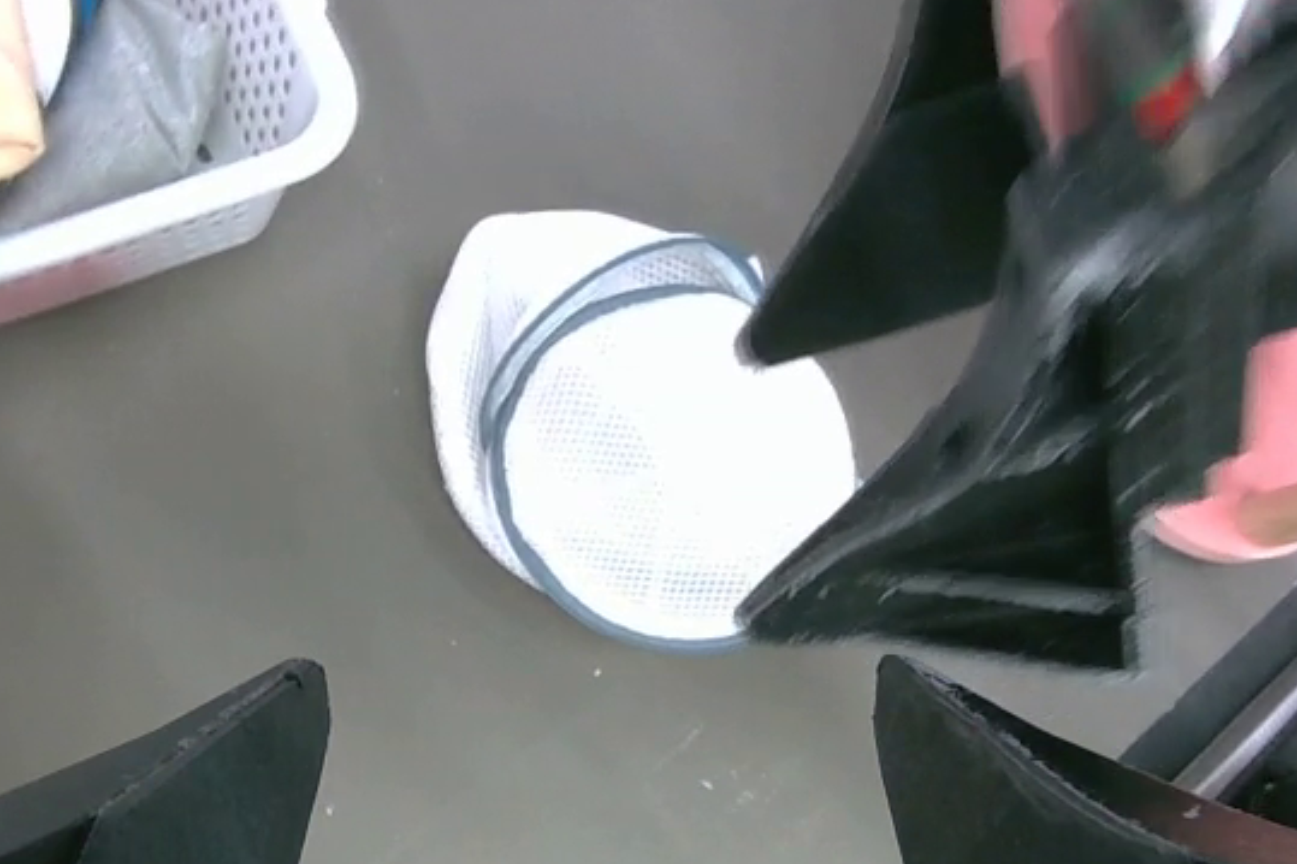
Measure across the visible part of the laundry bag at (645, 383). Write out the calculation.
Real size ≈ 17.4 cm
Opposite edges: (514, 571), (737, 254)
Apparent size = sqrt((737 - 514)^2 + (571 - 254)^2) = 388 px
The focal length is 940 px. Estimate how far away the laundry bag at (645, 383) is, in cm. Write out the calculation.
Distance from the camera = focal length * real size / apparent size = 940 * 17.4 / 388 = 42.2 cm
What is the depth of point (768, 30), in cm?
52.2
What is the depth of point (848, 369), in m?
0.490
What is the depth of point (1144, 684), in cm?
49.6
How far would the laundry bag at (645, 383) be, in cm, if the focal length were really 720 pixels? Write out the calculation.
Distance from the camera = focal length * real size / apparent size = 720 * 17.4 / 388 = 32.3 cm
